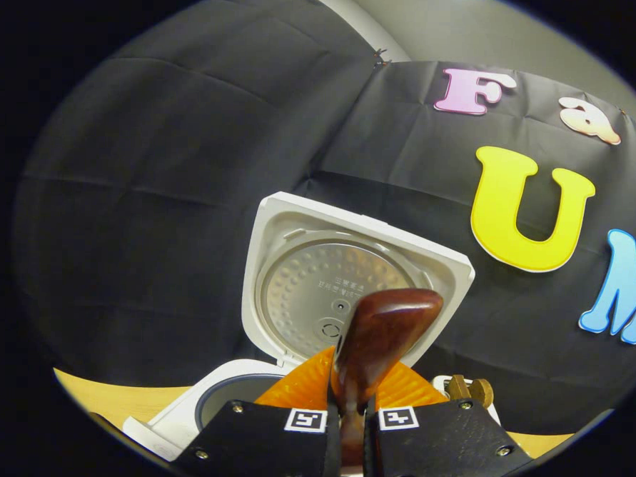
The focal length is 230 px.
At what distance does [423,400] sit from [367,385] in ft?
0.090

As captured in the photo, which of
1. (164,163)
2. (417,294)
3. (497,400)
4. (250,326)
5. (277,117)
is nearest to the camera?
(417,294)

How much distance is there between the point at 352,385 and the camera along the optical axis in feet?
0.242

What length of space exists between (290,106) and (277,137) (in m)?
0.162

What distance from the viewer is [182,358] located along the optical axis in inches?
26.25

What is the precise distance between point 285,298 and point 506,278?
45.7 centimetres

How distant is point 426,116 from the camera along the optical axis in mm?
563

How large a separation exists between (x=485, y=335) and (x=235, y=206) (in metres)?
0.811

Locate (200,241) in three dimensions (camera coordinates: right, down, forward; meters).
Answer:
(-0.385, 0.007, 0.687)

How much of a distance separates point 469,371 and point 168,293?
909 mm

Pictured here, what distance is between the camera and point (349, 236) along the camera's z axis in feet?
0.617

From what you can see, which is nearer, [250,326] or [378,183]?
[250,326]

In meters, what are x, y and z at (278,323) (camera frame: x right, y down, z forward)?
(-0.044, 0.098, 0.224)

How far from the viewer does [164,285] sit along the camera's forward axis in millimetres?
637

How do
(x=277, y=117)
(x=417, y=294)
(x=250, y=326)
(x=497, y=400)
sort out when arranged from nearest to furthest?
1. (x=417, y=294)
2. (x=250, y=326)
3. (x=497, y=400)
4. (x=277, y=117)

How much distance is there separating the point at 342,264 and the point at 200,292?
2.217 feet

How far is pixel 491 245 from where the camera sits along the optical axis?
1.276ft

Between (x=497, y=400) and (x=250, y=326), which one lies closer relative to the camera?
(x=250, y=326)

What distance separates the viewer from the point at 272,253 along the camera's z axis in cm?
21.3

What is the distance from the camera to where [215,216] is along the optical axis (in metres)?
0.705

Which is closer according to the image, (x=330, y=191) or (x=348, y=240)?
(x=348, y=240)

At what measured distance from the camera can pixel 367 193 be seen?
0.607 m

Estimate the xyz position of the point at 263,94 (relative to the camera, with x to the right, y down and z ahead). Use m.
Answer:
(-0.230, -0.612, 0.694)
